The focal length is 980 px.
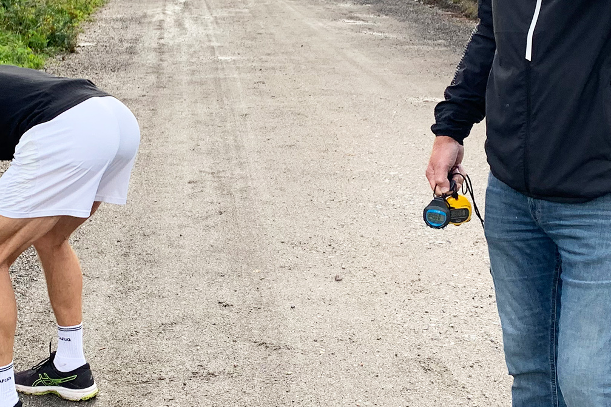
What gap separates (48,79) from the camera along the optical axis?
3476 millimetres

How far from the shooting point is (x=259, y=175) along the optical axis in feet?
22.5

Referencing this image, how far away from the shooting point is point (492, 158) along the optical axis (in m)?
2.57

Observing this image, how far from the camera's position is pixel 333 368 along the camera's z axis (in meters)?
4.09

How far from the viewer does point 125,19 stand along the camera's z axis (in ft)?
51.1

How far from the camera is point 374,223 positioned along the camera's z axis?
5.94 meters

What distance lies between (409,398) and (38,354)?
1.54m

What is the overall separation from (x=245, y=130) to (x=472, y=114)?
5.42 metres

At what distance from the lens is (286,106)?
9.15 metres

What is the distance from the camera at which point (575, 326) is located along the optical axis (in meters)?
2.41

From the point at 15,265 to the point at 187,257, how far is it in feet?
3.04

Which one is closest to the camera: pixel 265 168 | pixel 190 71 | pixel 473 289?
pixel 473 289

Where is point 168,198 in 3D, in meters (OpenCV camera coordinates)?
(-0.89, -0.04, 6.37)

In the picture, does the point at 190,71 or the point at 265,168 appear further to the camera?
the point at 190,71

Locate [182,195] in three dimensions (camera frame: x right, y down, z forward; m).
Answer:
(-0.81, -0.05, 6.42)

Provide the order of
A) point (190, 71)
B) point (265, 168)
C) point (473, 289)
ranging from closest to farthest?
point (473, 289)
point (265, 168)
point (190, 71)

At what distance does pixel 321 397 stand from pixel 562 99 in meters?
1.87

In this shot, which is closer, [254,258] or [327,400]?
[327,400]

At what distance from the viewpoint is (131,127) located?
3.53 m

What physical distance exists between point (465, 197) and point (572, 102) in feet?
2.18

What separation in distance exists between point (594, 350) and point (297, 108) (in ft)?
22.5

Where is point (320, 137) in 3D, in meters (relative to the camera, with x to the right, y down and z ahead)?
(0.11, -0.53, 7.95)

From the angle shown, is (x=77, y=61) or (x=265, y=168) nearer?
(x=265, y=168)
